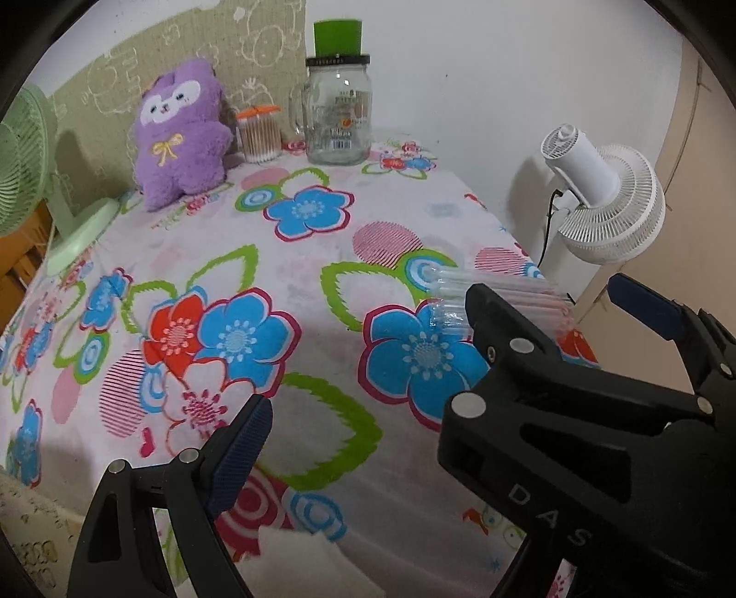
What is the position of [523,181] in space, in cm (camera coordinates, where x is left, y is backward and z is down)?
(-35.5, -52.8, -32.6)

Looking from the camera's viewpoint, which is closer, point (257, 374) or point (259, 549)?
point (259, 549)

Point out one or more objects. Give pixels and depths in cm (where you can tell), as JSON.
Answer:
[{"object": "green desk fan", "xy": [28, 170]}, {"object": "purple plush toy", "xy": [182, 131], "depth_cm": 21.7}, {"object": "flowered table", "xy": [295, 285], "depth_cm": 18.3}, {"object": "pack", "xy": [520, 294], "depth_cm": 16.8}, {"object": "cotton swab jar", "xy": [259, 134], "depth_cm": 28.7}]

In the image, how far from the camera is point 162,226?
0.779ft

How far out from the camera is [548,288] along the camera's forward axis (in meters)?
0.171

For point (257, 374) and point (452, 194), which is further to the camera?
point (452, 194)

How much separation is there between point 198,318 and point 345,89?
26.9 cm

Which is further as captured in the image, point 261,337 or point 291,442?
point 261,337

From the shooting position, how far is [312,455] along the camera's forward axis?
0.121m

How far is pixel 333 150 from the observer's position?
0.921ft

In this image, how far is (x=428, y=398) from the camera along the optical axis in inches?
5.51

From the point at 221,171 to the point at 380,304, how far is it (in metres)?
0.273

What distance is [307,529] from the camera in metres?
0.099

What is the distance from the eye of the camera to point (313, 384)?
5.62 inches

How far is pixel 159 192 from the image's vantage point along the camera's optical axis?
24.5 cm

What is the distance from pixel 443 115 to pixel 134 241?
0.502m

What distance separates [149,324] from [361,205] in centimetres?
20.4

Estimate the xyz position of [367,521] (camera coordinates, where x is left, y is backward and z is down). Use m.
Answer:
(0.001, -0.103, 0.089)
